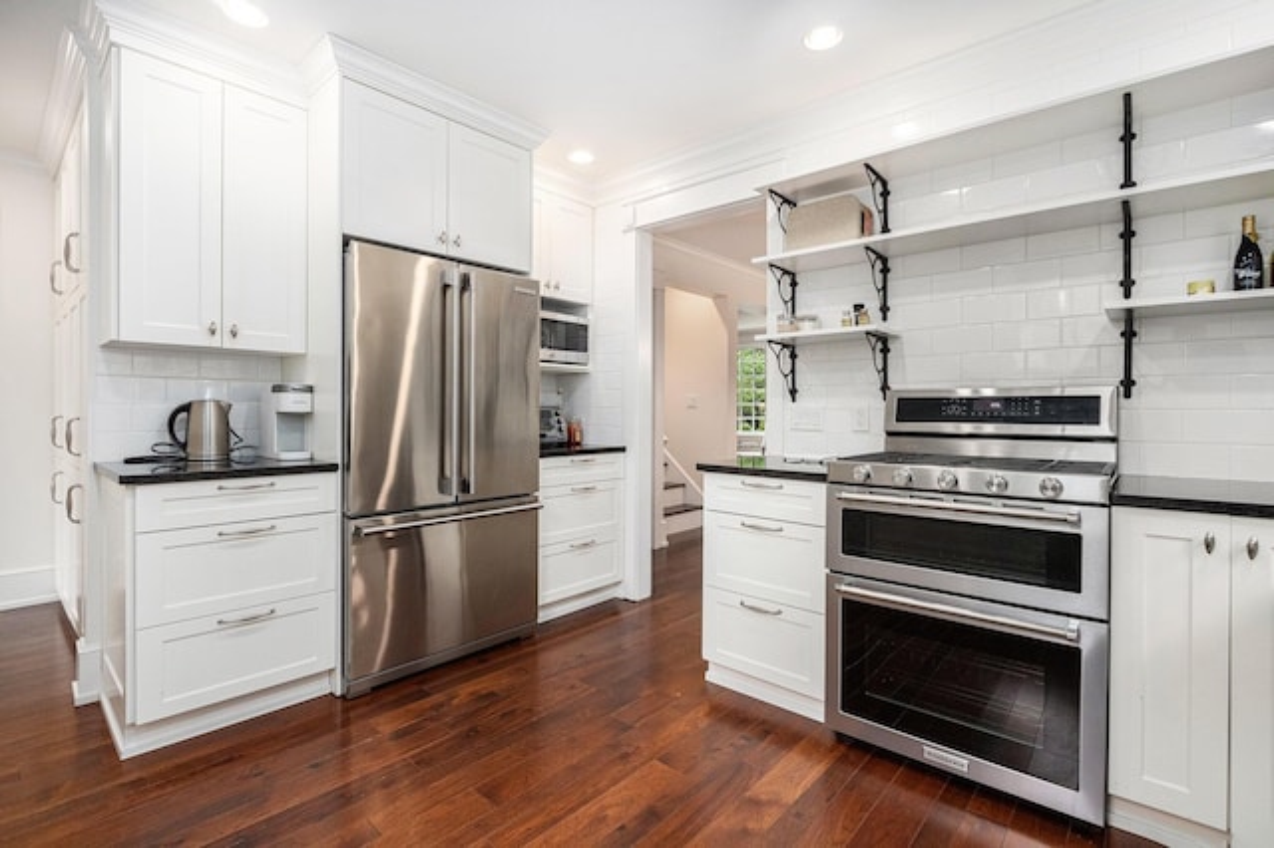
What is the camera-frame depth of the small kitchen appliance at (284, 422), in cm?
281.1
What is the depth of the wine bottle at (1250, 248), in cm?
197.0
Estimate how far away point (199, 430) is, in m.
2.627
